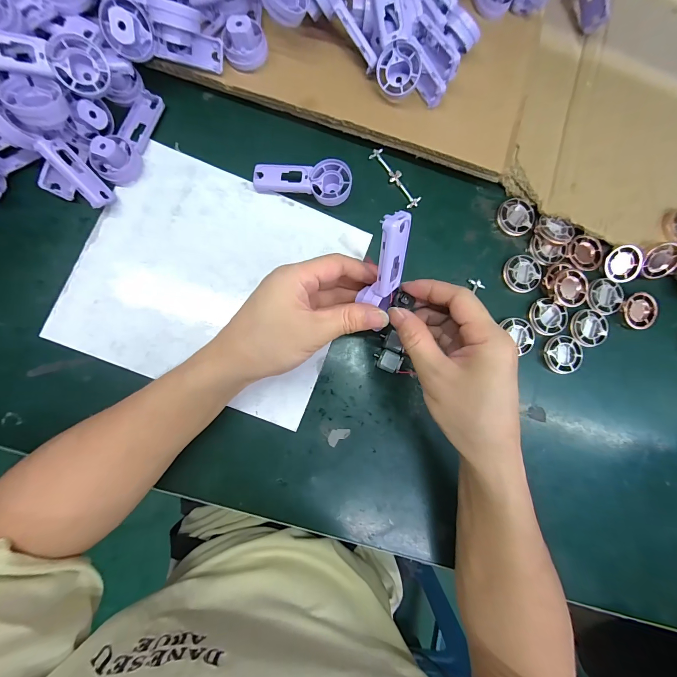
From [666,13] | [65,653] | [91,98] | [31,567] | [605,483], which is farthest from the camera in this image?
[666,13]

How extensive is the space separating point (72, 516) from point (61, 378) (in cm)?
12.7

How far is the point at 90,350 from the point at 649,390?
0.57 metres

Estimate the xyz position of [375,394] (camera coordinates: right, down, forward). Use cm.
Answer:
(3.7, 5.6, 31.5)

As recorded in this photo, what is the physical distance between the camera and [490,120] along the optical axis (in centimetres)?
32.0

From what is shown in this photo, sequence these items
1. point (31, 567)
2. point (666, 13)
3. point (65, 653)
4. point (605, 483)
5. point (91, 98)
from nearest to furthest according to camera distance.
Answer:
point (65, 653)
point (31, 567)
point (91, 98)
point (605, 483)
point (666, 13)

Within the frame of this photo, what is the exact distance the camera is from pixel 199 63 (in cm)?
29.4

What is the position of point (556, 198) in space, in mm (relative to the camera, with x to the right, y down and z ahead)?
(234, -151, 338)

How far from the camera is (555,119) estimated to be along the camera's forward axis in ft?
1.13

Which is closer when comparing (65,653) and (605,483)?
(65,653)

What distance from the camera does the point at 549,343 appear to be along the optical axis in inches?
13.04

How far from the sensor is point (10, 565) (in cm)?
20.1

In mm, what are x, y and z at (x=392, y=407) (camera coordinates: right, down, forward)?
(54, 69, 314)

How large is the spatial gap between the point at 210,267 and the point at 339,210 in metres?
0.14

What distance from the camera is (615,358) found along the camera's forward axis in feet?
1.12

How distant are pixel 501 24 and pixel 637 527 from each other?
562mm

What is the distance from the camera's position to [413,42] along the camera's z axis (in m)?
0.28

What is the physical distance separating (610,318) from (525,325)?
99 mm

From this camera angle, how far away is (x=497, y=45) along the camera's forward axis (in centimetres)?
32.7

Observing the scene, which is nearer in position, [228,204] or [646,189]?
[228,204]

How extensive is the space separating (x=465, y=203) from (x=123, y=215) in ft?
1.14

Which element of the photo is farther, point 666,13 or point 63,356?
point 666,13

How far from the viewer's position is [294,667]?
0.734ft
